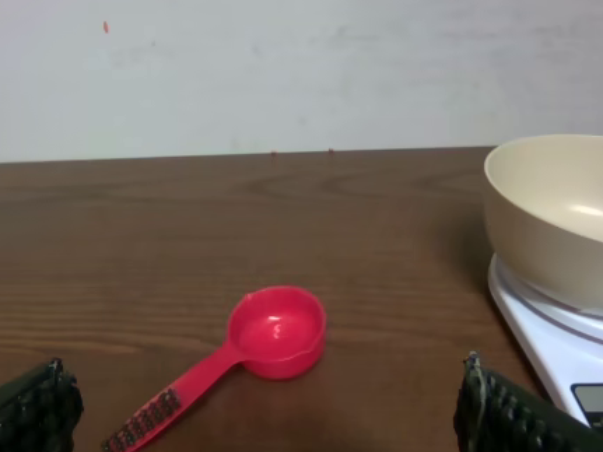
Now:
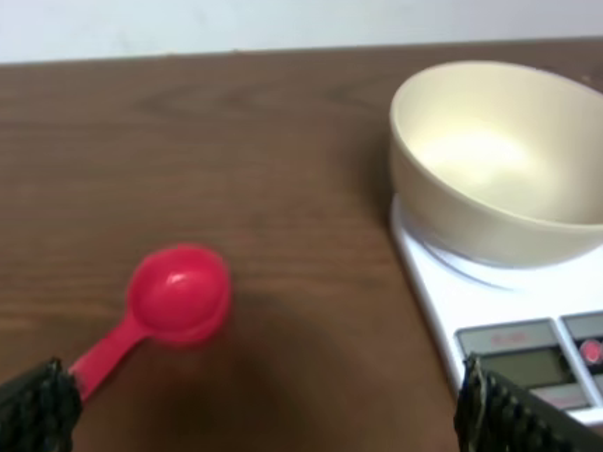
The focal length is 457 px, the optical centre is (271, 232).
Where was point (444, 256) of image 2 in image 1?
[549, 312]
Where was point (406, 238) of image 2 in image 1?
[505, 296]
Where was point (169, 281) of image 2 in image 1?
[268, 314]
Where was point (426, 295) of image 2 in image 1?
[532, 349]
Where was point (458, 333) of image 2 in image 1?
[573, 387]
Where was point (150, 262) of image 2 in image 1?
[250, 298]
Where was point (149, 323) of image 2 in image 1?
[245, 350]
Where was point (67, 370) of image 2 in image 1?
[164, 391]
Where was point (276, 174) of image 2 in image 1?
[369, 243]
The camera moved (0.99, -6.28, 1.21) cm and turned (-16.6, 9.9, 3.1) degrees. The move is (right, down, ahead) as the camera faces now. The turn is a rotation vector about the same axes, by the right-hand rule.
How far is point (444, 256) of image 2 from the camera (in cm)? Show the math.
Match in image 1: (549, 312)
Lens distortion: small
Corrected for the turn = (549, 312) rotated by (16.6, -9.9, -3.1) degrees = (449, 165)
Shift in y = 165 − 256 = -91 px
Pixels from centre = 165 − 232 = -67 px
Depth = (focal length × move down − pixels from centre × move ahead) ÷ shift = (457 × (-6.28) − (-67) × 1.21) ÷ (-91) = (-2869.96 − (-81.07)) ÷ (-91) = -2788.89 ÷ (-91) = 30.6 cm
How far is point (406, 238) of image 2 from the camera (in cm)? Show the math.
Match in image 1: (505, 296)
Lens distortion: small
Corrected for the turn = (505, 296) rotated by (16.6, -9.9, -3.1) degrees = (413, 153)
Shift in y = 153 − 238 = -85 px
Pixels from centre = 153 − 232 = -79 px
Depth = (focal length × move down − pixels from centre × move ahead) ÷ shift = (457 × (-6.28) − (-79) × 1.21) ÷ (-85) = (-2869.96 − (-95.59)) ÷ (-85) = -2774.37 ÷ (-85) = 32.6 cm
